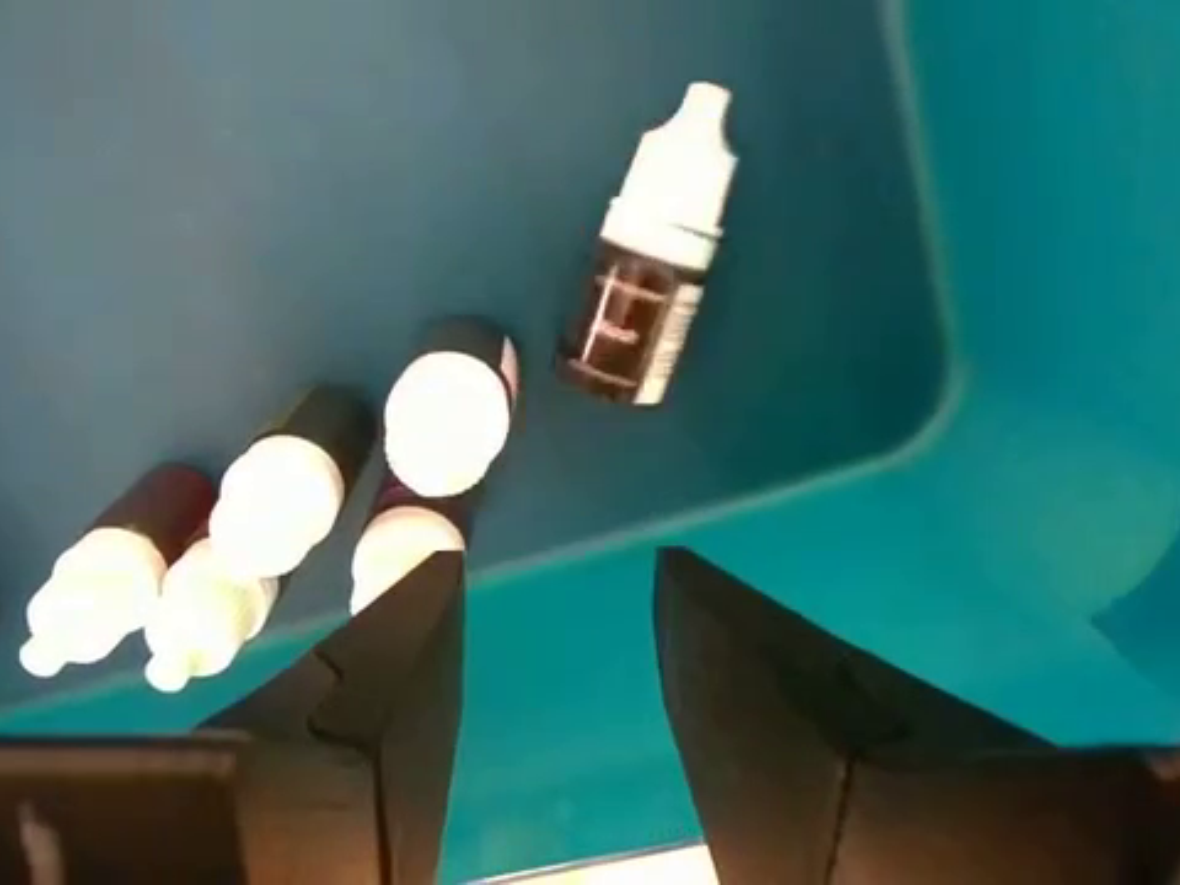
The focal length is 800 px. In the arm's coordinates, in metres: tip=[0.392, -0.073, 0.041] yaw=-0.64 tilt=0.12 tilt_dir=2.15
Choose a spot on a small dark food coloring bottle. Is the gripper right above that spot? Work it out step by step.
Small dark food coloring bottle: at (620, 345)
Spot straight below the gripper: (573, 483)
Offset right in the picture ≈ 0.007 m
Offset up in the picture ≈ 0.029 m
Picture right, in the arm's axes = (cos(yaw), sin(yaw)) = (cos(-0.64), sin(-0.64)) = (0.802, -0.597)
Picture up, in the arm's axes = (-sin(yaw), cos(yaw)) = (0.597, 0.802)
Move = offset right · picture right + offset up · picture up = 0.007 · (0.802, -0.597) + 0.029 · (0.597, 0.802) = (0.023, 0.019) m
New position = tip + move = (0.392, -0.073) + (0.023, 0.019) = (0.415, -0.054) m
Distance to move = √(0.023² + 0.019²) = 0.030 m
Lined up (within 0.02 m)? 0.030 ≥ 0.02, so no
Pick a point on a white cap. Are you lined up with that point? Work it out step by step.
White cap: at (210, 613)
Spot straight below the gripper: (573, 483)
Offset right in the picture ≈ -0.053 m
Offset up in the picture ≈ -0.008 m
Picture right, in the arm's axes = (cos(yaw), sin(yaw)) = (cos(-0.64), sin(-0.64)) = (0.802, -0.597)
Picture up, in the arm's axes = (-sin(yaw), cos(yaw)) = (0.597, 0.802)
Move = offset right · picture right + offset up · picture up = -0.053 · (0.802, -0.597) + (-0.008) · (0.597, 0.802) = (-0.047, 0.025) m
New position = tip + move = (0.392, -0.073) + (-0.047, 0.025) = (0.345, -0.048) m
Distance to move = √((-0.047)² + 0.025²) = 0.053 m
Lined up (within 0.02 m)? 0.053 ≥ 0.02, so no
